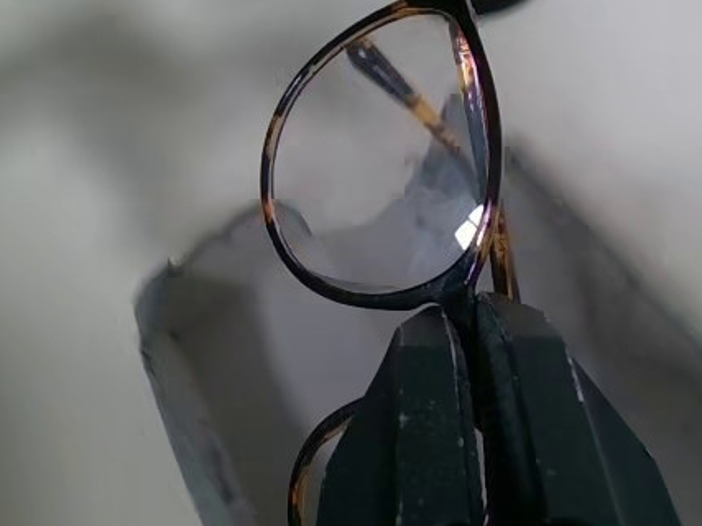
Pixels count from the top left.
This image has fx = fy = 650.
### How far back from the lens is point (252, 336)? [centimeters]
19.2 centimeters

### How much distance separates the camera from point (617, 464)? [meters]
0.063 meters

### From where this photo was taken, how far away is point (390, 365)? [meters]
0.077 meters

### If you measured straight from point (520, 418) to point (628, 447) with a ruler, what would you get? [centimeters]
1.2 centimeters

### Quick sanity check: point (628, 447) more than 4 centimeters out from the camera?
yes

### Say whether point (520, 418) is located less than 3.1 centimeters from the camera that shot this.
no

